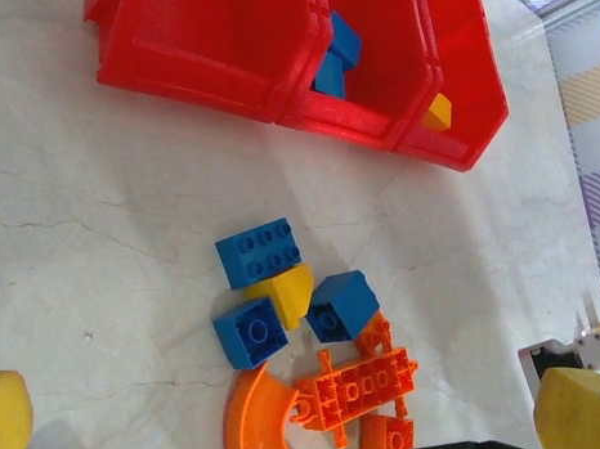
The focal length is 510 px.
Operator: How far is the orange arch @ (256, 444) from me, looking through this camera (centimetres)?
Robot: Around 28.9 centimetres
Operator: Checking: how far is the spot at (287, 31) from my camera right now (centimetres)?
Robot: Around 31.9 centimetres
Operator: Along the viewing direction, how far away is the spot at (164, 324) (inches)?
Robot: Around 11.1 inches
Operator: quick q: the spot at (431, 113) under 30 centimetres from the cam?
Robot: Nope
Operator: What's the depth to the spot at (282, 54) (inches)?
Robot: Around 12.6 inches
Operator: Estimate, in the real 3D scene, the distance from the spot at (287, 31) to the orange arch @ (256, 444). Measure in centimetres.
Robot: Around 25.1 centimetres
